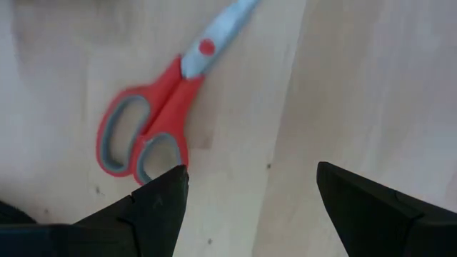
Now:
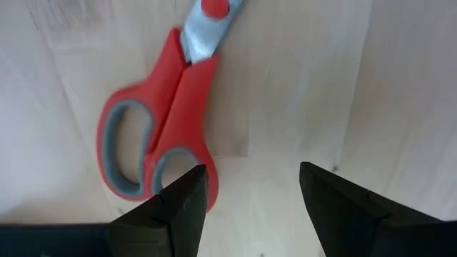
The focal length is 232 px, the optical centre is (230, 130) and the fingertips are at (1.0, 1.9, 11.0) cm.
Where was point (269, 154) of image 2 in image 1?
[227, 150]
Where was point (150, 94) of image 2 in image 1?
[154, 93]
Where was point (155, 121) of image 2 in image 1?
[153, 111]
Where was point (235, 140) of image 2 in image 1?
[205, 136]
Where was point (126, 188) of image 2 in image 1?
[112, 163]
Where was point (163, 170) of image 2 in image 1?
[149, 150]
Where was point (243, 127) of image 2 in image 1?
[211, 126]
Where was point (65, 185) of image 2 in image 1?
[55, 159]
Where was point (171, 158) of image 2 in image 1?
[156, 142]
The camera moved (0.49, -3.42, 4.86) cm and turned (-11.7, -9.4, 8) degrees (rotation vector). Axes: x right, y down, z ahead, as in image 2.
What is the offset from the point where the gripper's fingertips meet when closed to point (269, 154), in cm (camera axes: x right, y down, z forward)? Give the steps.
In image 1: (227, 150)
Lens distortion: small
Without the rotation = (227, 150) rotated by (11.7, 9.4, -8) degrees = (265, 100)
Disparity in y = 100 - 154 = -54 px
Pixels from centre = 100 - 130 = -30 px
Depth = (focal length × move down - pixels from centre × move ahead) / disparity = (232 × (-3.42) - (-30) × 4.86) / (-54) = (-793.44 - (-145.8)) / (-54) = -647.64 / (-54) = 12.0 cm
Right of the camera = (x - centre x) × depth / focal length = (269 - 230) × 12.0 / 232 = 2.0 cm
Down from the camera = (y - centre y) × depth / focal length = (154 - 130) × 12.0 / 232 = 1.2 cm
Offset = (right, down, depth) - fingertips = (2.0, 1.2, 12.0) - (1.0, 1.9, 11.0) = (1.0, -0.7, 1.0) cm
If I closed now, would that point be between the fingertips? maybe
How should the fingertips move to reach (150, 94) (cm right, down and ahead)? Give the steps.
In image 1: (154, 93)
Lens distortion: small
Without the rotation = (154, 93) rotated by (11.7, 9.4, -8) degrees = (184, 53)
Disparity in y = 53 - 94 = -41 px
Pixels from centre = 53 - 130 = -77 px
Depth = (focal length × move down - pixels from centre × move ahead) / disparity = (232 × (-3.42) - (-77) × 4.86) / (-41) = (-793.44 - (-374.22)) / (-41) = -419.22 / (-41) = 10.2 cm
Right of the camera = (x - centre x) × depth / focal length = (150 - 230) × 10.2 / 232 = -3.5 cm
Down from the camera = (y - centre y) × depth / focal length = (94 - 130) × 10.2 / 232 = -1.6 cm
Offset = (right, down, depth) - fingertips = (-3.5, -1.6, 10.2) - (1.0, 1.9, 11.0) = (-4.5, -3.5, -0.8) cm
If I closed now, would that point be between the fingertips? no
